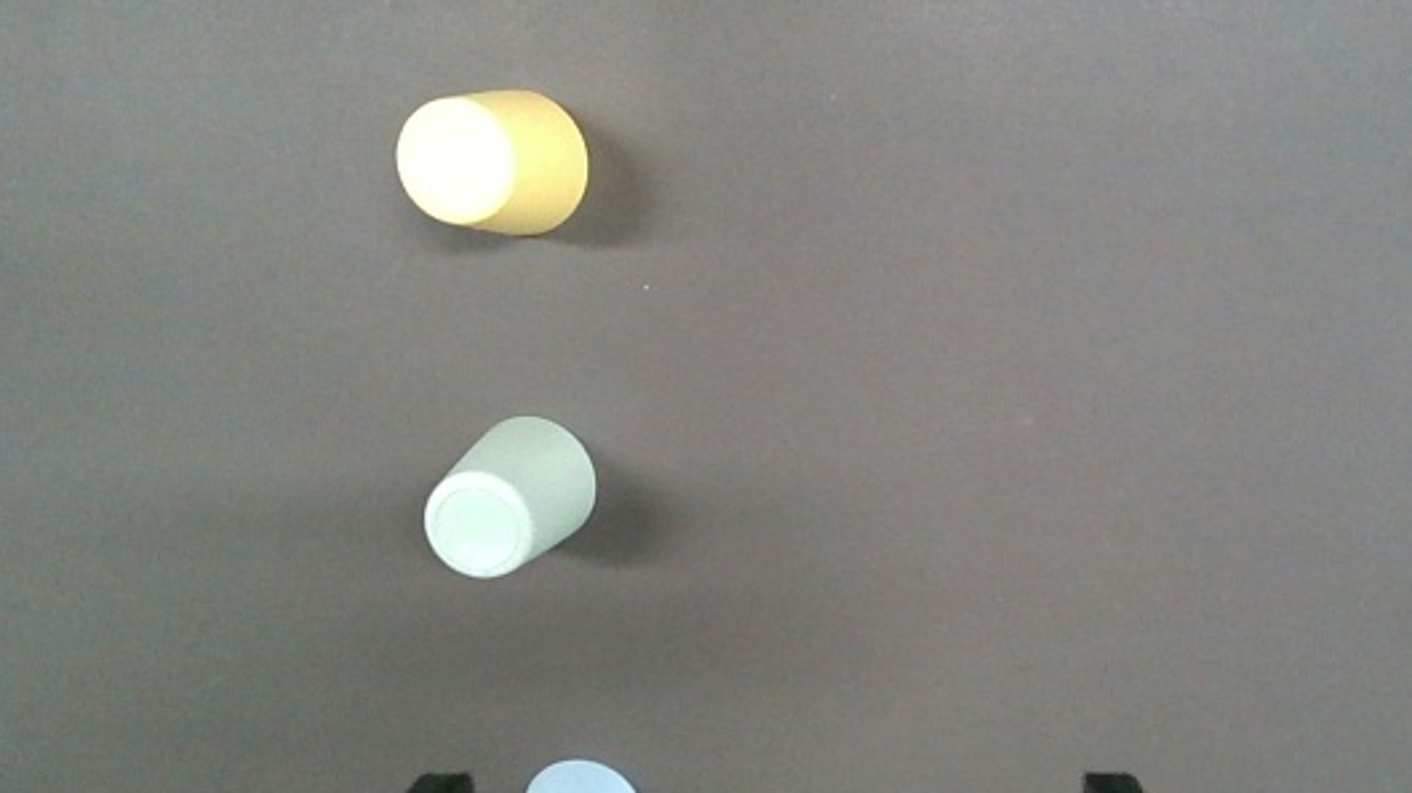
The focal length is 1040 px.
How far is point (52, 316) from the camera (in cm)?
58.6
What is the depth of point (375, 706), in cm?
64.1
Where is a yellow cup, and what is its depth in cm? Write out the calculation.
Pixel: (489, 161)
Opposite edges: (491, 92), (491, 230)
Span in pixels = 230 - 92 = 138 px
Physical span ≈ 6.5 cm
Distance = focal length · physical span / span in pixels = 1040 · 6.5 / 138 = 49.0 cm
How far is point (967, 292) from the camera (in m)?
0.56
